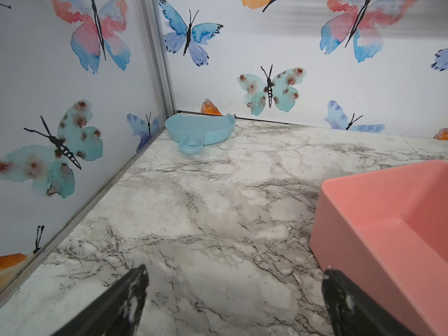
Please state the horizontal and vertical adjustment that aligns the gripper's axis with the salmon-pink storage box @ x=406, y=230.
Right by 217 millimetres, then down by 81 millimetres.
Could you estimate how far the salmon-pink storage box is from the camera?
237 millimetres.
